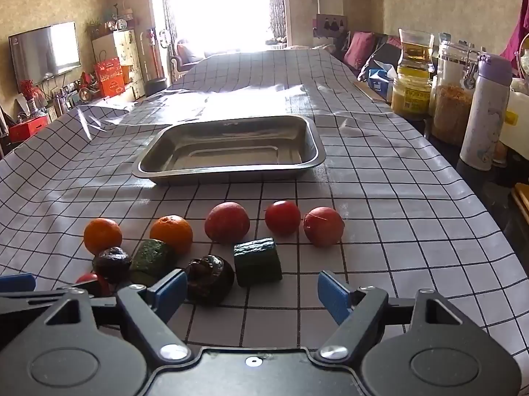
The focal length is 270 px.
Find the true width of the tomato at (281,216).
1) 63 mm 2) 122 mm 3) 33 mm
3
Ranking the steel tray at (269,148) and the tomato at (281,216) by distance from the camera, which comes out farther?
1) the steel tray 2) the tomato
1
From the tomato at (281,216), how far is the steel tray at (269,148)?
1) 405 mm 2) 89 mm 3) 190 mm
3
